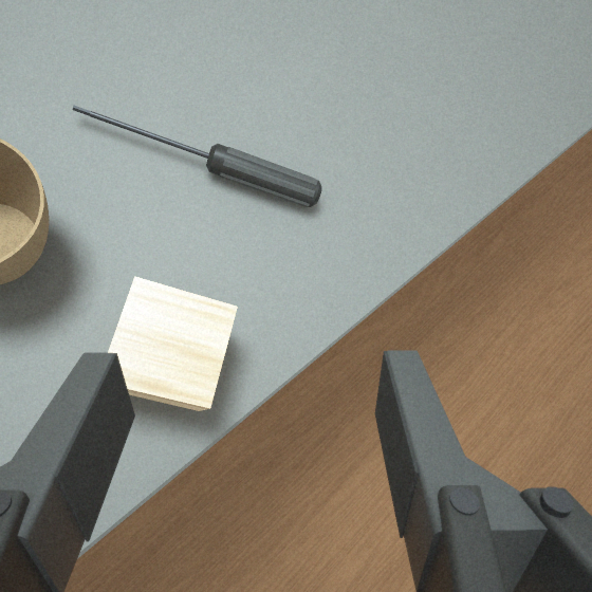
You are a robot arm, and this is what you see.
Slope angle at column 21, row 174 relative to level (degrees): 81
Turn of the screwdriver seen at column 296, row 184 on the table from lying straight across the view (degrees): 12
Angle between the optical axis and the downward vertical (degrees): 23
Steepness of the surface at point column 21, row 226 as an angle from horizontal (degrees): 0
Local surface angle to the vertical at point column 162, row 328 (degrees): 90
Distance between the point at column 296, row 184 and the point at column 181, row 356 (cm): 13.9
